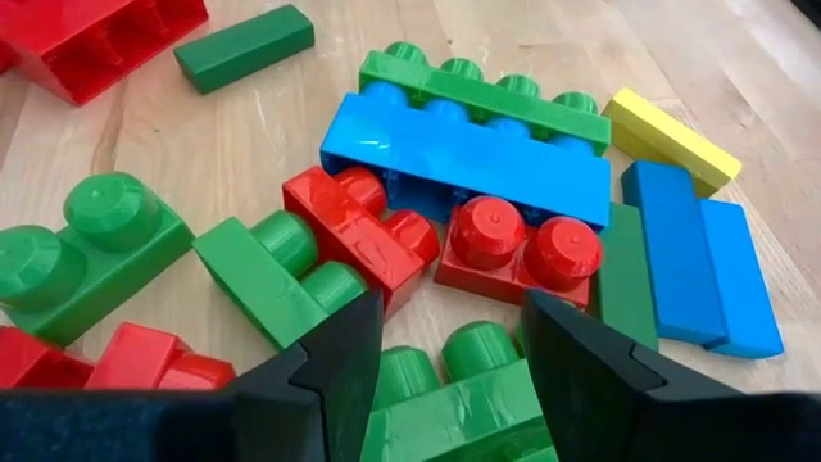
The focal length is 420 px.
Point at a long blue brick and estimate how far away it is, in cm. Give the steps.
Pixel: (657, 185)
Opposite edges: (651, 162), (697, 343)
Size in the image = √((697 - 651)² + (343 - 162)²) = 187 px
True size ≈ 9.1 cm
Depth = focal length · true size / size in the image = 420 · 9.1 / 187 = 20.4 cm
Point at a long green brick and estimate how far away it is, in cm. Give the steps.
Pixel: (398, 66)
Opposite edges: (366, 61), (609, 130)
Size in the image = √((609 - 366)² + (130 - 61)²) = 253 px
True size ≈ 12.3 cm
Depth = focal length · true size / size in the image = 420 · 12.3 / 253 = 20.4 cm
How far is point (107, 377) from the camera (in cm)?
12.6
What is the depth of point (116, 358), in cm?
12.9
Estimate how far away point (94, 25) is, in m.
0.202
